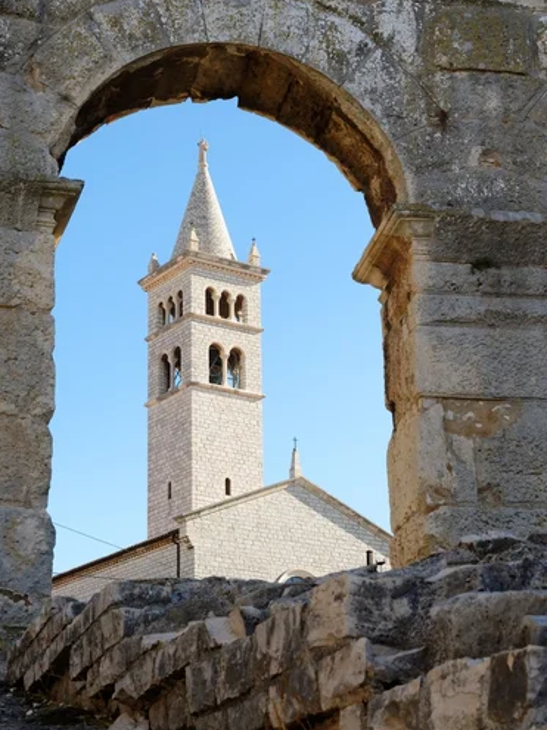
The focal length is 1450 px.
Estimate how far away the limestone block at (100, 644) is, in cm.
475.4
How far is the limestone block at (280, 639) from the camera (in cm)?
374.2
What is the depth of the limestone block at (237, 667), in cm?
393.4
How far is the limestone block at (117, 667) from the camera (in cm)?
459.8
